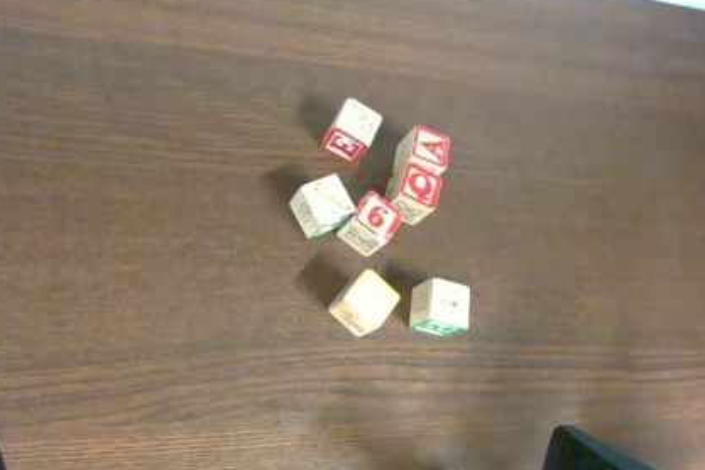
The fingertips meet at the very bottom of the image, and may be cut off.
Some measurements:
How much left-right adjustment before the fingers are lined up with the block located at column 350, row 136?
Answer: 5.3 centimeters right.
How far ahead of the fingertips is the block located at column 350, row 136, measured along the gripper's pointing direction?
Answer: Roughly 33.4 centimeters.
